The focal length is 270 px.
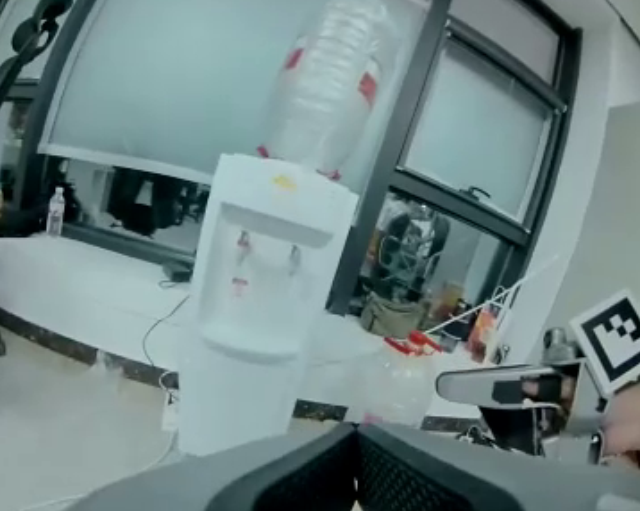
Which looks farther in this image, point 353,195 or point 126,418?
point 126,418

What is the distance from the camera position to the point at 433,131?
3.805 feet

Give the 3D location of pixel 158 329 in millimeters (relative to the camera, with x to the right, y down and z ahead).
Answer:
(-577, 246, 872)

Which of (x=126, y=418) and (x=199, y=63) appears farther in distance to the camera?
(x=199, y=63)

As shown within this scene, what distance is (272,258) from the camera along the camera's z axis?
0.595 metres

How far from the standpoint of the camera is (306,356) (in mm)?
619

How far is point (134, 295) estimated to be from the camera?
33.65 inches

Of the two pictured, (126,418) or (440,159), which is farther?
(440,159)

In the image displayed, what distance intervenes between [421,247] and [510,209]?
0.553 meters

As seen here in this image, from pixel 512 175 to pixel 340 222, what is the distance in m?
1.226

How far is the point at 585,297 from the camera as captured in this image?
831 mm

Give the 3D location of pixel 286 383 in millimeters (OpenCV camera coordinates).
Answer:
(-88, 315, 624)

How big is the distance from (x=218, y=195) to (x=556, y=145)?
1704 millimetres

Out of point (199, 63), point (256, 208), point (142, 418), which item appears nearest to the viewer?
point (256, 208)

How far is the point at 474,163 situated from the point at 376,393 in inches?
46.09

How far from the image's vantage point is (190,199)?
1187mm

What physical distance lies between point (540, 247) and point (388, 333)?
38.13 inches

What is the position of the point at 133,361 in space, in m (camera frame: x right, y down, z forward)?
(-0.709, 0.373, 0.870)

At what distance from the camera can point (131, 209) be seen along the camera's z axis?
3.853 feet

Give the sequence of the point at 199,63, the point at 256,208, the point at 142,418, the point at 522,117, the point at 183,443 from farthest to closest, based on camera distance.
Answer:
the point at 522,117 → the point at 199,63 → the point at 142,418 → the point at 183,443 → the point at 256,208

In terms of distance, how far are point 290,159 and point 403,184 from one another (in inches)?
26.81

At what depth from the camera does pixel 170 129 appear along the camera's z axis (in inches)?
43.13

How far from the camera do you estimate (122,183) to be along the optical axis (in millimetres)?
1144
